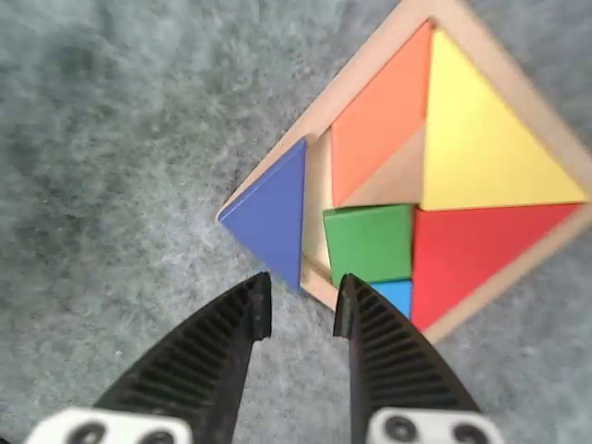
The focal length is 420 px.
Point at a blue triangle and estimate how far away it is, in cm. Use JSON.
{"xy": [264, 217], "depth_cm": 18.0}
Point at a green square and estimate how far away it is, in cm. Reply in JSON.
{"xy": [368, 238], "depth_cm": 18.2}
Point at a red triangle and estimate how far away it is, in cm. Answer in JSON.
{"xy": [463, 245], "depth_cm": 18.2}
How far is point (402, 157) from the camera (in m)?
0.17
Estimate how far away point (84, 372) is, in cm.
22.3
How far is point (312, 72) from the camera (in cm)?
16.2
